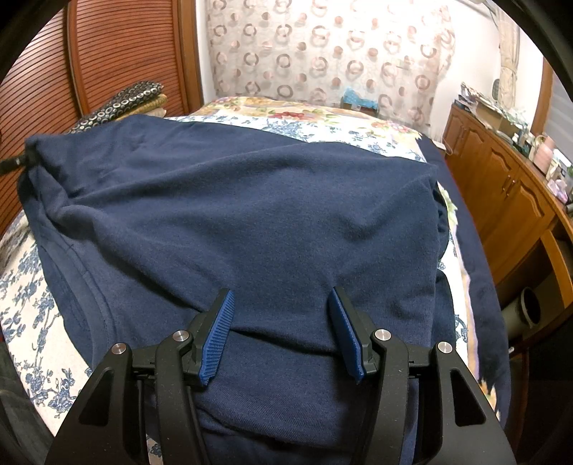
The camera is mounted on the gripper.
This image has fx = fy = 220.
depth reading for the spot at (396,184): 153 millimeters
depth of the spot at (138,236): 131 millimeters
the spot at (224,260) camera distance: 129 millimeters
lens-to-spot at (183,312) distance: 112 millimeters
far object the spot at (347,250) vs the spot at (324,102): the spot at (324,102)
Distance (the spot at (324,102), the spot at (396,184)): 2009 millimeters
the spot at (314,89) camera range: 1663 millimeters
